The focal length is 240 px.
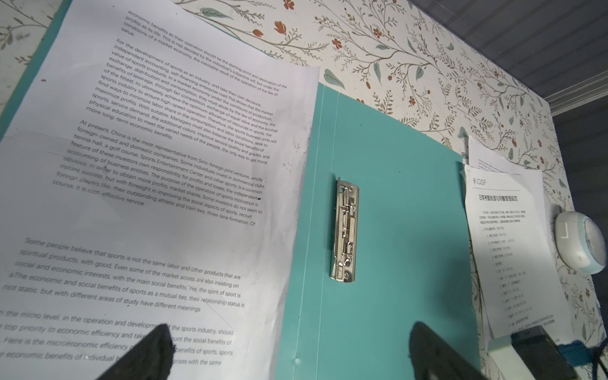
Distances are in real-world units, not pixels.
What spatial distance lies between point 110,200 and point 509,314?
500 mm

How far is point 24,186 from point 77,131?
0.149ft

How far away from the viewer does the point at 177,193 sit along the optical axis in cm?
18.7

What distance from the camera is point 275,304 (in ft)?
0.662

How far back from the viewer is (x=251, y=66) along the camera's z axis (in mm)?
250

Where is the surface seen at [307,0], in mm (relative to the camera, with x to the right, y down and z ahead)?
(4, -224, 317)

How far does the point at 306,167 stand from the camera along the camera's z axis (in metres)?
0.251

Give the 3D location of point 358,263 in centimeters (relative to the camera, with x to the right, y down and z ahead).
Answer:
(5.5, 7.2, 25.3)

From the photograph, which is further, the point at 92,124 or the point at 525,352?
the point at 525,352

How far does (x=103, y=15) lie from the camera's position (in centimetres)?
19.3

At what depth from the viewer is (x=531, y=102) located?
59.9 centimetres

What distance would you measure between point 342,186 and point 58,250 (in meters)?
0.235

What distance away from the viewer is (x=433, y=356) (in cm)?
8.0

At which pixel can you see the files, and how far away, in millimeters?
[153,222], 174 millimeters

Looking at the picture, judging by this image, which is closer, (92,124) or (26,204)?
(26,204)

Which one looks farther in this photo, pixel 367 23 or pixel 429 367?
pixel 367 23

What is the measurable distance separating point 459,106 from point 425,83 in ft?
0.271

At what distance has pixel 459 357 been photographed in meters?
0.076
